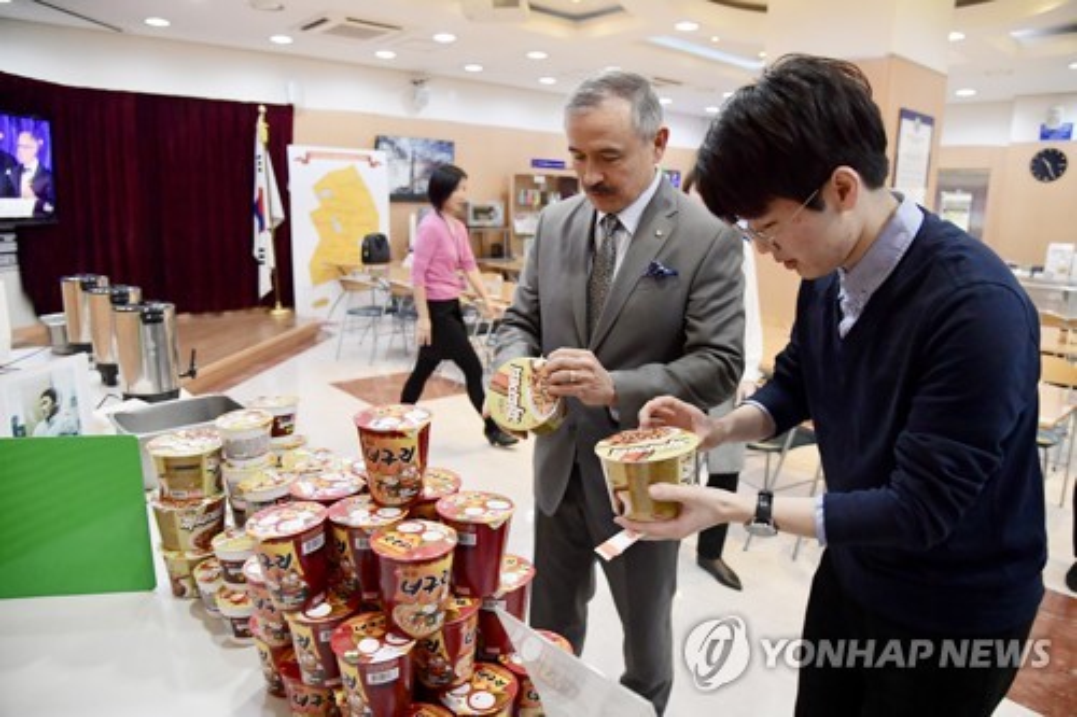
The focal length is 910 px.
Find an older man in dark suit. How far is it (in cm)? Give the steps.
Location: (619, 352)
Opposite edges: (623, 683), (632, 76)
Span in pixels = √((632 - 623)² + (683 - 76)²) = 607 px
True span ≈ 114.7 cm
Distance = focal length × true span / span in pixels = 910 × 114.7 / 607 = 172.0 cm
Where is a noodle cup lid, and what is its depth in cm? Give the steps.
Location: (647, 444)
Opposite edges: (595, 451), (698, 440)
Span in pixels = √((698 - 595)² + (451 - 440)²) = 104 px
True span ≈ 14.3 cm
Distance = focal length × true span / span in pixels = 910 × 14.3 / 104 = 125.1 cm
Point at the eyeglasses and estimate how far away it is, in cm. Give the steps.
Location: (772, 233)
Opposite edges: (750, 240), (821, 188)
Span in pixels = √((821 - 750)² + (240 - 188)²) = 88 px
True span ≈ 11.9 cm
Distance = focal length × true span / span in pixels = 910 × 11.9 / 88 = 123.1 cm
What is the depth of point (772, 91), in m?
1.15
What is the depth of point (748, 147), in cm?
115.7
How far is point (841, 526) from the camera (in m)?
1.16
